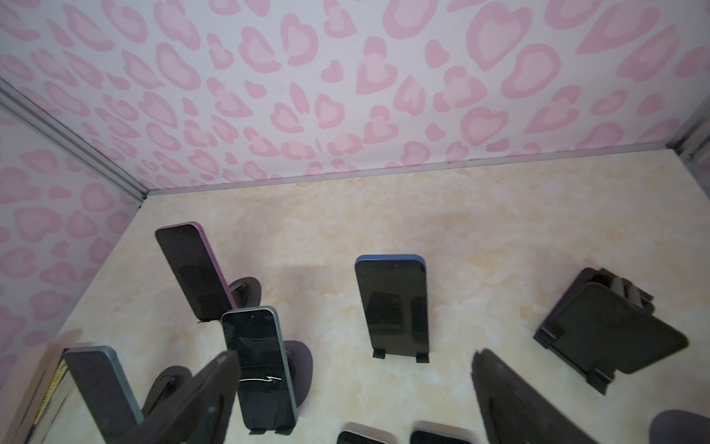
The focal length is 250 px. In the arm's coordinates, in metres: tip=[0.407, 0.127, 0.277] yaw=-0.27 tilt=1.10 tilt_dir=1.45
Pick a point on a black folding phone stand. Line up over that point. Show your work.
Black folding phone stand: pixel (600, 329)
Spot straight below the gripper: (411, 395)
Error right in the image: about 0.192 m
Error up in the image: about 0.045 m
Image right, in the arm's axes = (cos(yaw), sin(yaw)) = (cos(-0.27), sin(-0.27)) = (0.964, -0.267)
Image up, in the arm's axes = (-sin(yaw), cos(yaw)) = (0.267, 0.964)
Move = error right * image right + error up * image up = 0.192 * (0.964, -0.267) + 0.045 * (0.267, 0.964) = (0.197, -0.008) m
Goal = tip + move = (0.407, 0.127) + (0.197, -0.008) = (0.604, 0.119) m
Length of the move = sqrt(0.197^2 + (-0.008)^2) = 0.197 m
Already lined up (within 0.02 m)? 0.197 >= 0.02, so no
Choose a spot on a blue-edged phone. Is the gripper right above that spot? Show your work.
Blue-edged phone: pixel (390, 275)
Spot straight below the gripper: (411, 395)
Error right in the image: about 0.004 m
Error up in the image: about 0.090 m
Image right, in the arm's axes = (cos(yaw), sin(yaw)) = (cos(-0.27), sin(-0.27)) = (0.964, -0.267)
Image up, in the arm's axes = (-sin(yaw), cos(yaw)) = (0.267, 0.964)
Move = error right * image right + error up * image up = 0.004 * (0.964, -0.267) + 0.090 * (0.267, 0.964) = (0.028, 0.086) m
Goal = tip + move = (0.407, 0.127) + (0.028, 0.086) = (0.435, 0.213) m
Length of the move = sqrt(0.028^2 + 0.086^2) = 0.090 m
Lined up (within 0.02 m)? 0.090 >= 0.02, so no
